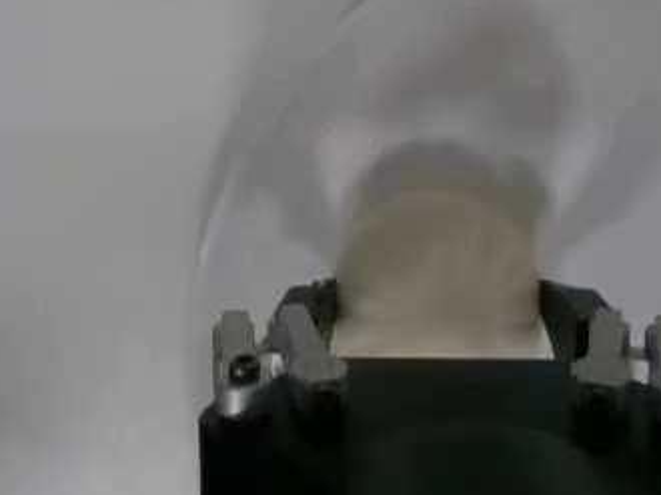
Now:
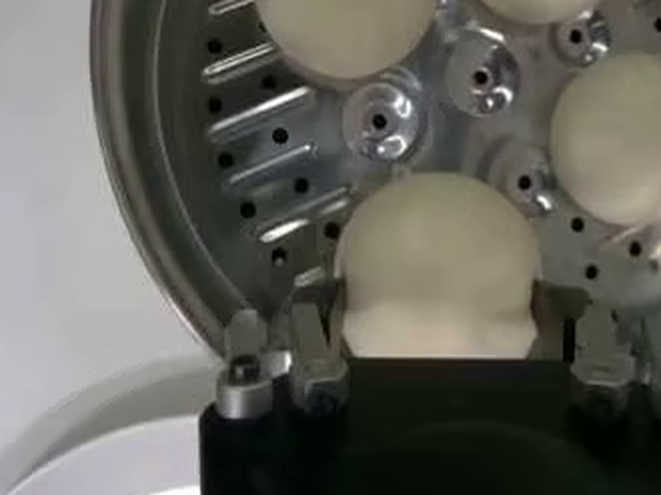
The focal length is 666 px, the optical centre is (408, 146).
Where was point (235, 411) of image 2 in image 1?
on the gripper
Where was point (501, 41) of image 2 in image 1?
out of view
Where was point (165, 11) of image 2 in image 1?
out of view
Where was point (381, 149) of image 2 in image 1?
out of view
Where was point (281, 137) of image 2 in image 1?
out of view
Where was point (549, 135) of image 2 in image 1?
out of view
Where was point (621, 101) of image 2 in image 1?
out of view
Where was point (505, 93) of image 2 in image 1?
out of view
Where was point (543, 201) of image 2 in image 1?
out of view
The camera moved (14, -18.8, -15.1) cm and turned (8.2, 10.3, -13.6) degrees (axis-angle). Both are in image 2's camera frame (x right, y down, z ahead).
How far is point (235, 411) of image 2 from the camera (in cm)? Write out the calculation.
In image 1: it moves with the camera, so can't triangulate
Depth: about 14.2 cm
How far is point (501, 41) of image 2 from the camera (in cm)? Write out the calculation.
In image 1: out of view, so can't triangulate
Depth: about 30.1 cm
